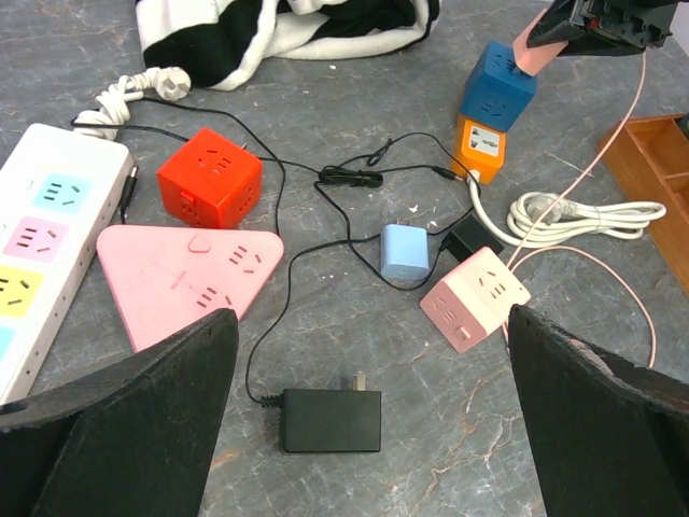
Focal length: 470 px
1. Which is the far one, pixel (652, 101) or pixel (633, 378)? Answer in a sentence.
Between pixel (652, 101) and pixel (633, 378), the more distant from the lens is pixel (652, 101).
2. Which is the far one, pixel (41, 102) or pixel (307, 24)? Answer in a sentence.
Between pixel (41, 102) and pixel (307, 24), the more distant from the lens is pixel (307, 24).
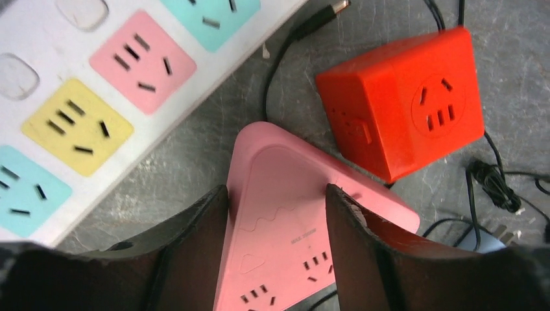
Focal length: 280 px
3. Which is the far one, pixel (443, 131) or pixel (514, 192)? Answer in a sentence.
Between pixel (443, 131) and pixel (514, 192), the more distant from the lens is pixel (514, 192).
4. Which is the far one, pixel (452, 276) or pixel (526, 210)? Answer in a sentence.
Between pixel (452, 276) and pixel (526, 210), the more distant from the lens is pixel (526, 210).
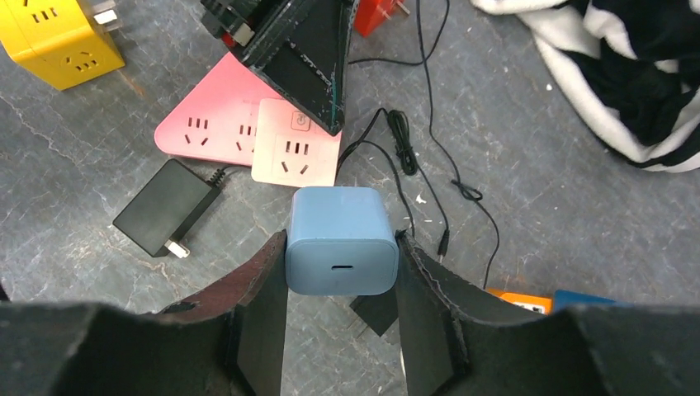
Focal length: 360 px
5. Which is the far one, pixel (392, 32) or pixel (201, 235)? Answer in a sentence.
Between pixel (392, 32) and pixel (201, 235), the more distant from the lens is pixel (392, 32).
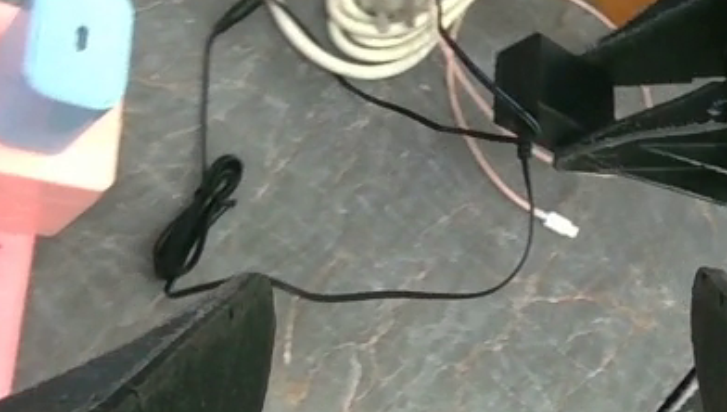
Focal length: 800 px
6. Which is the far one, pixel (204, 336) or pixel (84, 62)? Answer in a sentence.
Between pixel (204, 336) and pixel (84, 62), the more distant from the lens is pixel (84, 62).
